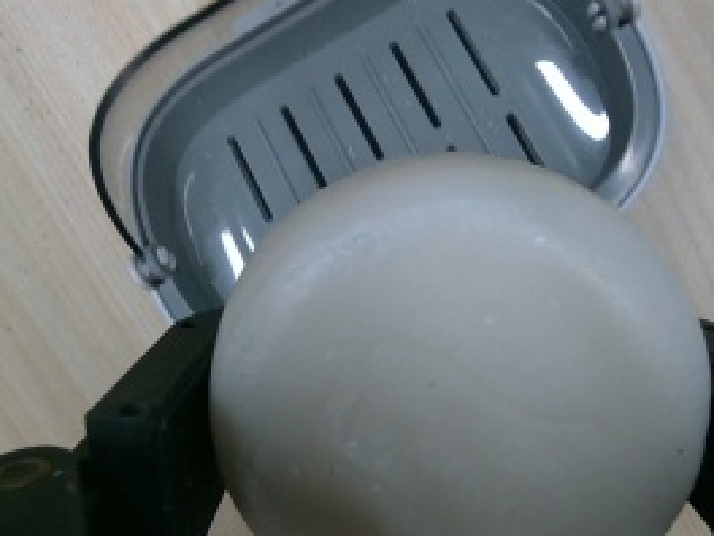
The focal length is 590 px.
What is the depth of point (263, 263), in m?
0.072
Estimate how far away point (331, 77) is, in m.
0.166
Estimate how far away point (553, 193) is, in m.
0.070
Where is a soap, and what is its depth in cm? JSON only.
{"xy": [463, 380], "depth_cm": 6.8}
